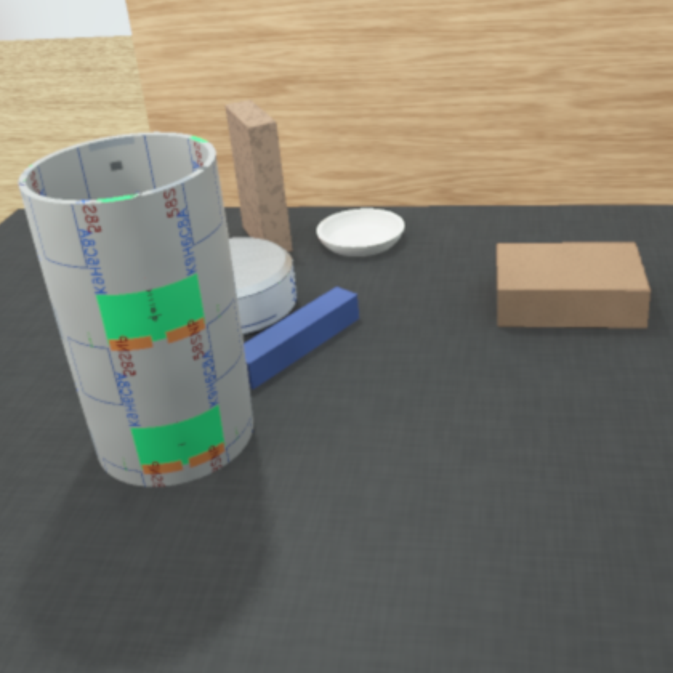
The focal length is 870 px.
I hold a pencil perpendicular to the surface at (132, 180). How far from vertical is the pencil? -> 90°
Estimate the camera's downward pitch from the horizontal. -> 32°
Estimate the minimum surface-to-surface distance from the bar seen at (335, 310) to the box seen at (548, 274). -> 4 inches
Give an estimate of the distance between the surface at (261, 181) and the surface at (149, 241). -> 10 inches
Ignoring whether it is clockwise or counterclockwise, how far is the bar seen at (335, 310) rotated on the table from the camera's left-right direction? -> 48°
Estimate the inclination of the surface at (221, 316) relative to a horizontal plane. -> 89°
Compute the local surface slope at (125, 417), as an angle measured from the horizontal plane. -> 88°
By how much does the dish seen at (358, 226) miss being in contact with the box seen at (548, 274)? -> 3 inches
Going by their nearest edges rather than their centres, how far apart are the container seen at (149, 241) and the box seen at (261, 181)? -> 6 inches
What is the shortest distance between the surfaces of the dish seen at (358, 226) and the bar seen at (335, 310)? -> 3 inches
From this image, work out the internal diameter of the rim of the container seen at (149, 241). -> 3 inches
